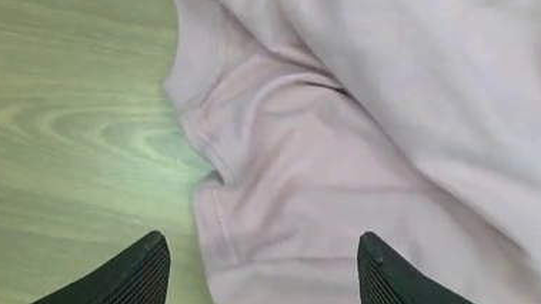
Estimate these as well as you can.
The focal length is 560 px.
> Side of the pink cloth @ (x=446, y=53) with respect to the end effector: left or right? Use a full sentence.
Measured against the claw, the pink cloth lies right.
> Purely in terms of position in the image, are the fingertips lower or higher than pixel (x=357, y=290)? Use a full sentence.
The fingertips are higher in the image.
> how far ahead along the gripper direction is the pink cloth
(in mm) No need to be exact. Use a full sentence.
Along where the gripper points, the separation between its tips and the pink cloth is 161 mm.
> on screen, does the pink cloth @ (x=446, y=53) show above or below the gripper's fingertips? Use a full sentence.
The pink cloth @ (x=446, y=53) appears above the gripper's fingertips in the frame.
